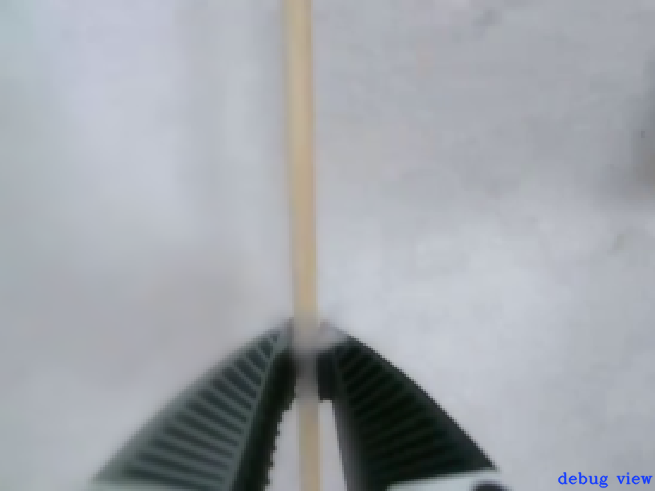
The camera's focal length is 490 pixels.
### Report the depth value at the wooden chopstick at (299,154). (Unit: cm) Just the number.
14.8

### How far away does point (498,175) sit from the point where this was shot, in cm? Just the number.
14.7

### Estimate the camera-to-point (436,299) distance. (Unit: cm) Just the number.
15.9

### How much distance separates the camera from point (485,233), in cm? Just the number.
15.2

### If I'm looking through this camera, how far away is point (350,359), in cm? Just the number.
11.7

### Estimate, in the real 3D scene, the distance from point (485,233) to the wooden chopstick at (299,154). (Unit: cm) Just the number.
6.3

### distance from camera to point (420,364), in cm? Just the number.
16.5

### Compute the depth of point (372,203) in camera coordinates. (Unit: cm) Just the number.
15.1

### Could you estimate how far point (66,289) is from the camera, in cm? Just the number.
16.4

